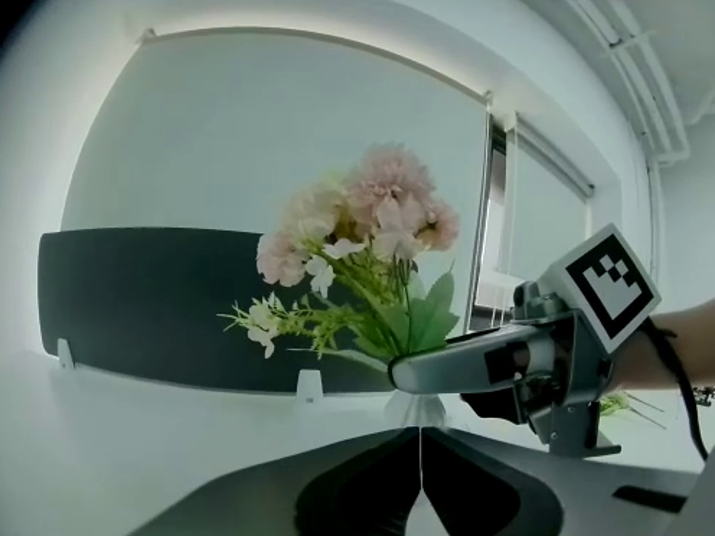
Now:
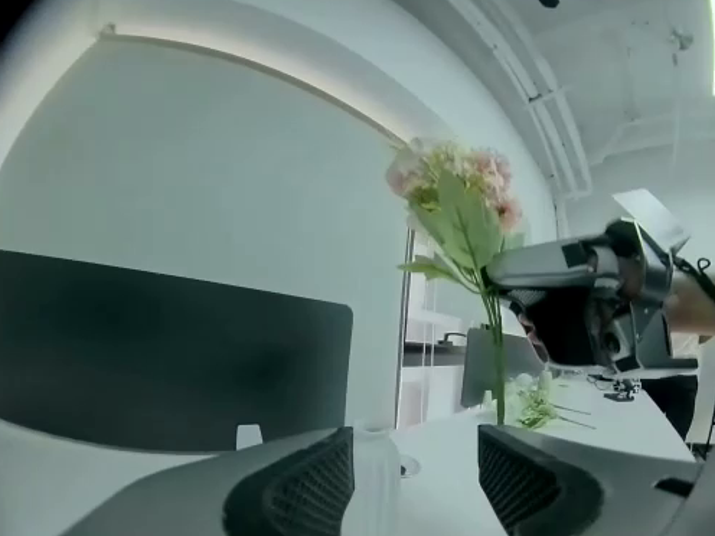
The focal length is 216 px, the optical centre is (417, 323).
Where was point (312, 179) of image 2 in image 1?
[377, 135]
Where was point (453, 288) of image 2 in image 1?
[530, 252]
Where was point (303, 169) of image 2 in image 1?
[367, 126]
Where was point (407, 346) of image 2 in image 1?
[475, 310]
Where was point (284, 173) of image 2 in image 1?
[349, 131]
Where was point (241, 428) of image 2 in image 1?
[302, 373]
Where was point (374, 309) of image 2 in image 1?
[443, 267]
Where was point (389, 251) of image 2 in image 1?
[461, 207]
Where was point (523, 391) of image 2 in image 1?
hidden
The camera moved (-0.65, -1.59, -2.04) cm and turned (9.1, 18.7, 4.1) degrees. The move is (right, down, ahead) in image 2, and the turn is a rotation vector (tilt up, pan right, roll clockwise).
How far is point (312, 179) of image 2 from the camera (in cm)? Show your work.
Same point in image 1: (377, 135)
Lens distortion: too large to triangulate
Estimated depth ≈ 46.7 cm
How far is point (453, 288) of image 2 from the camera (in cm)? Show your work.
Same point in image 1: (530, 252)
Lens distortion: too large to triangulate
Estimated depth ≈ 91.7 cm
